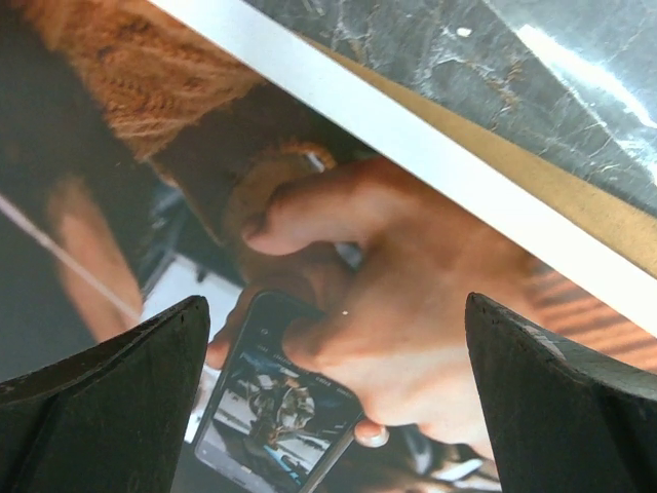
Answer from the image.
1. Does the point at (538,403) lie farther from the camera than the point at (229,253)?
No
2. How far does the point at (419,249) lie from the point of view of this shot (millimetres)?
162 mm
3. Can you tell how far the point at (388,77) is from the camera (millimetres)?
141 mm
4. Give me the range from the camera to the point at (71,225). I need it in millimetres.
201 mm
5. How far off is the point at (189,196) from the point at (71,225) (millimetres)?
65 mm
6. Estimate depth: the point at (189,196). I need it in millimetres.
178 mm
7. Camera distance of the point at (396,226) (millimetres)?
160 mm
